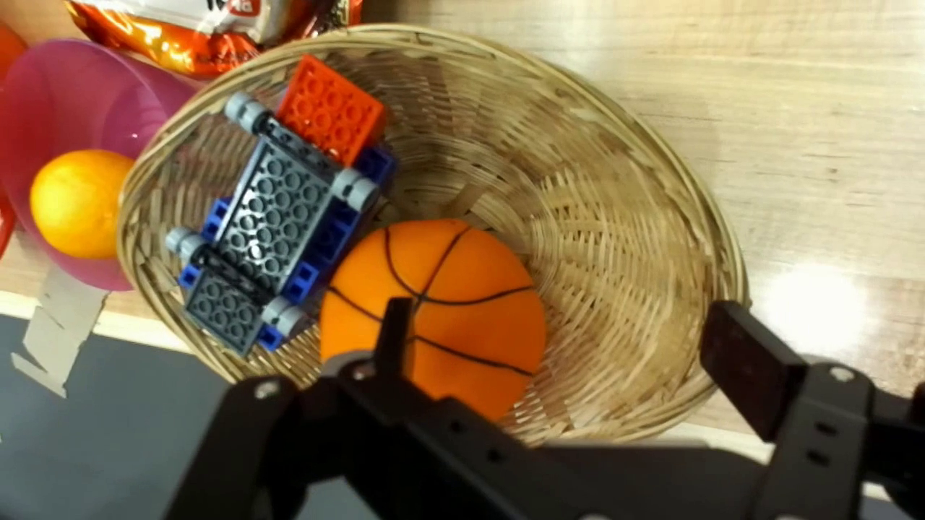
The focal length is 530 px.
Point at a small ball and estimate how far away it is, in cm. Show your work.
Pixel: (470, 289)
Endpoints: (336, 275), (545, 344)
Span in pixels = √((545 - 336)² + (344 - 275)²) = 220 px
Real span ≈ 7.9 cm
Depth = focal length · real span / span in pixels = 530 · 7.9 / 220 = 19.0 cm
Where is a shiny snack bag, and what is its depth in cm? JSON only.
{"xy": [188, 36], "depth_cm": 22.3}
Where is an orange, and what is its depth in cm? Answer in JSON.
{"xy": [81, 204], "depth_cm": 24.9}
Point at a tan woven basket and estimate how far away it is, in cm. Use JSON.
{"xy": [636, 181], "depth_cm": 18.3}
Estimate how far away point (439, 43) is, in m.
0.166
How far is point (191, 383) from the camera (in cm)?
162.2
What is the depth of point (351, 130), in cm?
17.3
